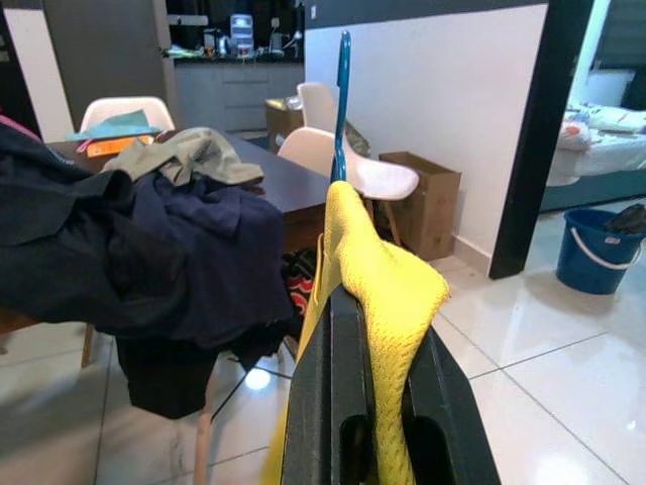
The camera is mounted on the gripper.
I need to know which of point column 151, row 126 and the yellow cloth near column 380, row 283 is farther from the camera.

Point column 151, row 126

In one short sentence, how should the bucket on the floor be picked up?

Lift it by its white handle, keeping it upright so nothing falls out.

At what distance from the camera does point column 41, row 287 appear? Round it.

Around 39 cm

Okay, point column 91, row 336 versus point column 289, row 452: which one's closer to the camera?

Point column 289, row 452

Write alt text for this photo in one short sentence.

A black gripper holds a yellow garment on a blue hanger in a room with clothes piled up near a dark table.

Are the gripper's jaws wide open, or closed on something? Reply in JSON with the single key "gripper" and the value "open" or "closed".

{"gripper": "closed"}

